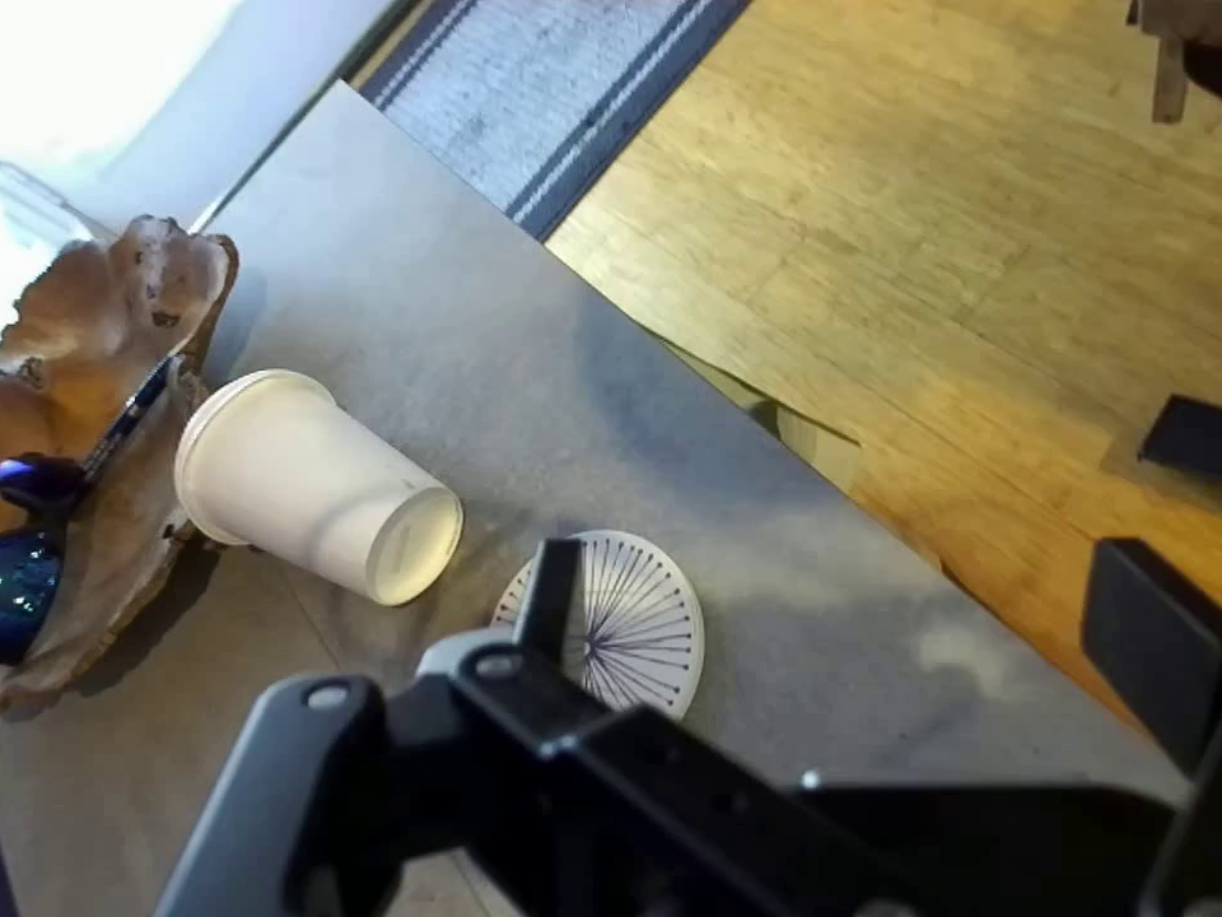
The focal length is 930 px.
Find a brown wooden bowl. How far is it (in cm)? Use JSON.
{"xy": [68, 319], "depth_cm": 61.0}
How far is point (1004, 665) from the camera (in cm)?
32.2
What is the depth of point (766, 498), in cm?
38.4
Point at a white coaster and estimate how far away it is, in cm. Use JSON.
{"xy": [648, 623], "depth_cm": 37.9}
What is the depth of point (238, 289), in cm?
60.9
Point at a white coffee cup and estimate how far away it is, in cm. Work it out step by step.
Pixel: (318, 492)
Opposite edges: (185, 429), (462, 535)
Size in pixels = sqrt((462 - 185)**2 + (535 - 429)**2) = 297 px
Actual size ~ 13.1 cm
Depth = focal length * actual size / size in pixels = 930 * 13.1 / 297 = 41.0 cm
